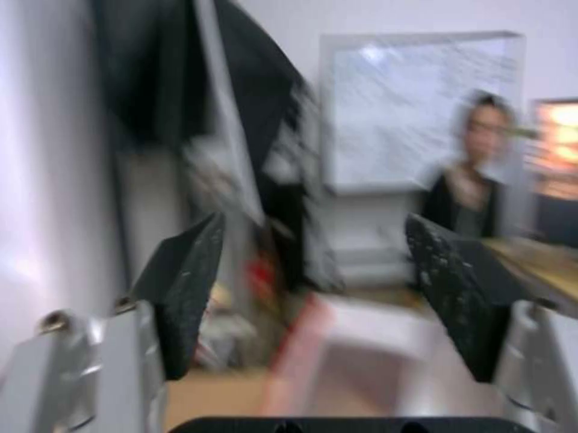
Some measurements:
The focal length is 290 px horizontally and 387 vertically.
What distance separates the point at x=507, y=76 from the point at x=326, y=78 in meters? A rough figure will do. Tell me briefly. Just about 1.4 m.
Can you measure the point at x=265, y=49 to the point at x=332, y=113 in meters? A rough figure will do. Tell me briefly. ~1.2 m
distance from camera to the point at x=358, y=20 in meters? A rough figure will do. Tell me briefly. That's 2.3 m.
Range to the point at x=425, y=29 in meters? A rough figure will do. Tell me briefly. Somewhere near 2.3 m.
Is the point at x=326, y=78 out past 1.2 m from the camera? yes
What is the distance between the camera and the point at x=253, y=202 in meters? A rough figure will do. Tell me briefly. About 1.1 m from the camera.
